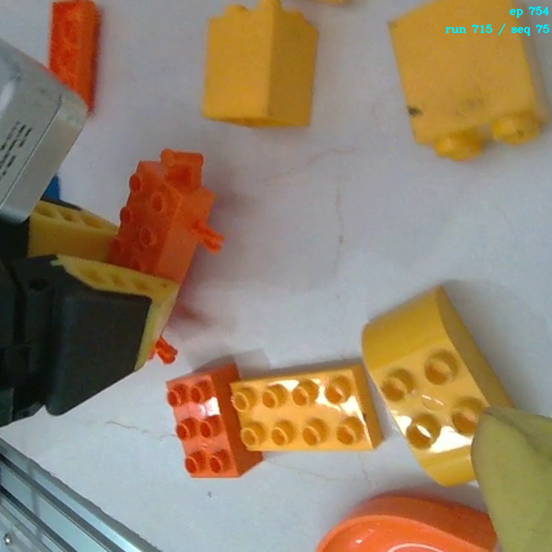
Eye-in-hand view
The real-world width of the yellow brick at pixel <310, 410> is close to 3 cm.
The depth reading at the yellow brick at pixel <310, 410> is 20 cm.
